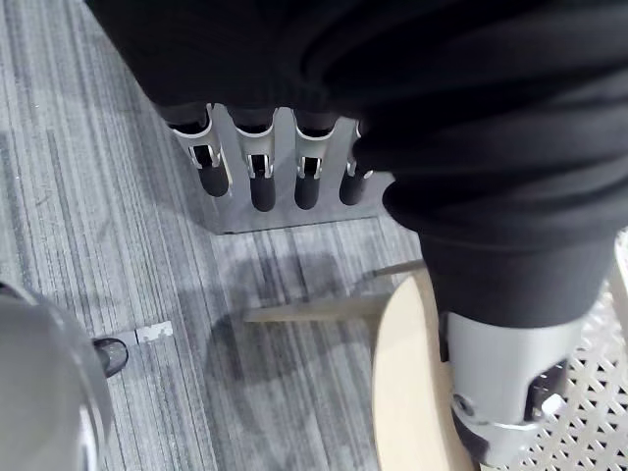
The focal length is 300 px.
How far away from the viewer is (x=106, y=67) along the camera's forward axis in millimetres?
598

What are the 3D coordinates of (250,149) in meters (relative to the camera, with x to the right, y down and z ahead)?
(-0.036, -0.048, 0.150)

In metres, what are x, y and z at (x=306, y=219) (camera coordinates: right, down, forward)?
(-0.035, -0.059, 0.678)

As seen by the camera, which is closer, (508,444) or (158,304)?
(508,444)

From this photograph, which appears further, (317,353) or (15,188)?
(317,353)

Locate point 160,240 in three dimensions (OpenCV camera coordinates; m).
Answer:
(-0.310, -0.008, 0.571)

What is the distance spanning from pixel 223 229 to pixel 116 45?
58.5cm

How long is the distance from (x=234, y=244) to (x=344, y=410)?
44.7 centimetres

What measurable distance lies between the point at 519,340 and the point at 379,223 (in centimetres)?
81.3

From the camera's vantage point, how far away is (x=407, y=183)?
6.5 centimetres

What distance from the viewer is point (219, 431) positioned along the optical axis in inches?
21.47

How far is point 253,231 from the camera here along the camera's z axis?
66.3cm

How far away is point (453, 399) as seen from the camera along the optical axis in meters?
0.08

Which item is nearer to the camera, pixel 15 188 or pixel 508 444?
pixel 508 444

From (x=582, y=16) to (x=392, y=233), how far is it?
2.809ft

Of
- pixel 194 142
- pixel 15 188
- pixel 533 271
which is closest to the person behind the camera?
pixel 533 271

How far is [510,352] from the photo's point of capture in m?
0.06

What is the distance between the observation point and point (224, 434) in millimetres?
548

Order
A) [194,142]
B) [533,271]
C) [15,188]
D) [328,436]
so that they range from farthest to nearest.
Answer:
[328,436]
[15,188]
[194,142]
[533,271]

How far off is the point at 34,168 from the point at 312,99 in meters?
0.66

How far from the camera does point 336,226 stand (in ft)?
2.57

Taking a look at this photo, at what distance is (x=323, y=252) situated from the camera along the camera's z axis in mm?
743
